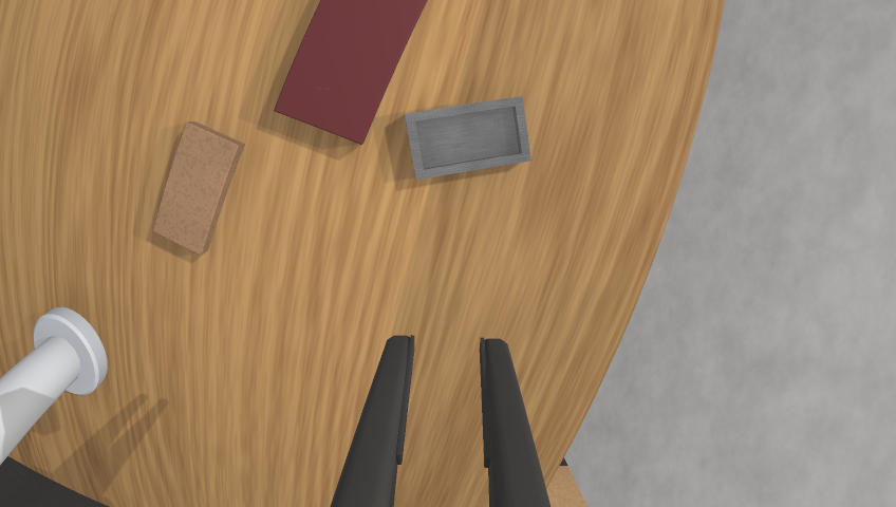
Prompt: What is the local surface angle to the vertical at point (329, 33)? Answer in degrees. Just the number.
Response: 90

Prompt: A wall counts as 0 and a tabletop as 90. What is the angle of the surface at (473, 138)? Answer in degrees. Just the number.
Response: 90

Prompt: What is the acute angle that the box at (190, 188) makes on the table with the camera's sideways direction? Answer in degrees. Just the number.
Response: 63

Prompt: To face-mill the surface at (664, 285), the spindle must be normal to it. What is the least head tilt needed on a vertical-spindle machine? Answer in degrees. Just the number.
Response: 90

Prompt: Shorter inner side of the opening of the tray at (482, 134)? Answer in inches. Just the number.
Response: 1.3

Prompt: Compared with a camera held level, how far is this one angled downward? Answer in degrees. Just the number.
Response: 72

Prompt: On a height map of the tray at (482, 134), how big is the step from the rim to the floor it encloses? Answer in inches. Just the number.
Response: 0.3

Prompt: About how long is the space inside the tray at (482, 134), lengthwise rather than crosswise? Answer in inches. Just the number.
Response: 2.8

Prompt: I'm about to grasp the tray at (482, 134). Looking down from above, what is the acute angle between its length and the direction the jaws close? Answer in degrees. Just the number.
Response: 11

